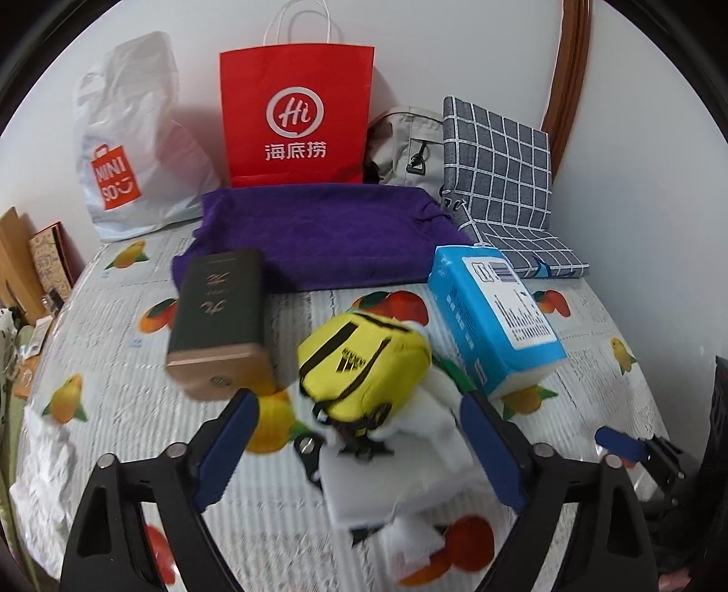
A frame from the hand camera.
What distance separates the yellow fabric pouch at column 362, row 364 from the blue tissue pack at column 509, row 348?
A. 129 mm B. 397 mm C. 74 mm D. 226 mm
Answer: A. 129 mm
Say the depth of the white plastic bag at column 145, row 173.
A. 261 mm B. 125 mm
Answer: A. 261 mm
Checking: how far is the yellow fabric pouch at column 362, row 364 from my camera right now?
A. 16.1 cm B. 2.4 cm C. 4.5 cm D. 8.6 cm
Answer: A. 16.1 cm
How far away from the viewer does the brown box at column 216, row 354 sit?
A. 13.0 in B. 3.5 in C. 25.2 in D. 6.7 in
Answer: D. 6.7 in
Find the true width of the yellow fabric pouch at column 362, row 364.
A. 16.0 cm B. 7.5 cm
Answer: B. 7.5 cm
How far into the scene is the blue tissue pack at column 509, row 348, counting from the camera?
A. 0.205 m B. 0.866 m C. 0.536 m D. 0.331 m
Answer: A. 0.205 m
